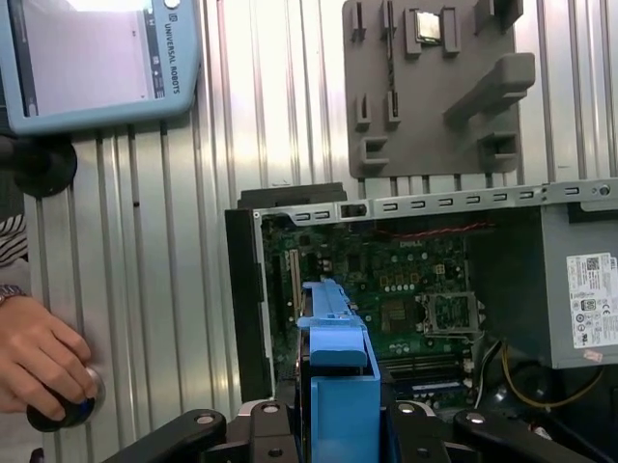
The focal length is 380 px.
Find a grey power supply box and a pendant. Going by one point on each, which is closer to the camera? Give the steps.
Grey power supply box: at (578, 288), depth ≈ 31.7 cm
Pendant: at (92, 58), depth ≈ 43.9 cm
Comparison: 31.7 < 43.9
Closer: grey power supply box
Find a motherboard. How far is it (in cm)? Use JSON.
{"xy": [387, 288], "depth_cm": 44.8}
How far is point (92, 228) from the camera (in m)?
0.471
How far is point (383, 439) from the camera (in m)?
0.120
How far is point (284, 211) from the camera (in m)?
0.297
